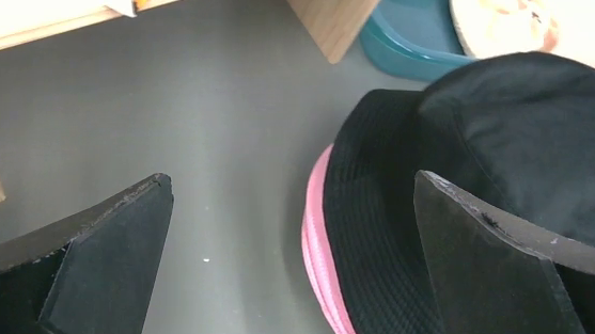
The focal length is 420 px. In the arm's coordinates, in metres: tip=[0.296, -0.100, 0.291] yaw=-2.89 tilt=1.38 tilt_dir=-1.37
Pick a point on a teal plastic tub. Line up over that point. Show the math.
Teal plastic tub: at (405, 45)
Going straight down, the gripper lands at: (217, 287)
Offset right in the image ≈ 0.174 m
Offset up in the image ≈ 0.241 m
Image right, in the arm's axes = (cos(yaw), sin(yaw)) = (cos(-2.89), sin(-2.89)) = (-0.969, -0.249)
Image up, in the arm's axes = (-sin(yaw), cos(yaw)) = (0.249, -0.969)
Move = offset right × image right + offset up × image up = 0.174 × (-0.969, -0.249) + 0.241 × (0.249, -0.969) = (-0.109, -0.277) m
New position = tip + move = (0.296, -0.100) + (-0.109, -0.277) = (0.187, -0.377) m
Length of the move = √((-0.109)² + (-0.277)²) = 0.298 m
Lined up before moving (within 0.02 m)? 0.298 ≥ 0.02, so no
